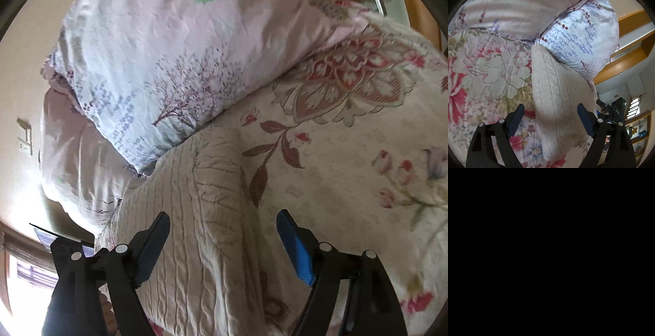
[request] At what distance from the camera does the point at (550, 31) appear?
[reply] Around 7.4 inches
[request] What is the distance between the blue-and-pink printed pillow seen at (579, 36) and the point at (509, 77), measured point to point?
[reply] Around 8.7 inches
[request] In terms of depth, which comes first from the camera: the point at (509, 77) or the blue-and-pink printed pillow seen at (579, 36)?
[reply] The point at (509, 77)
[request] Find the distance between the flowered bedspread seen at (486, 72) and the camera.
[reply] Around 3.8 inches
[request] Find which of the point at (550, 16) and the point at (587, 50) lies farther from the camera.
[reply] The point at (587, 50)
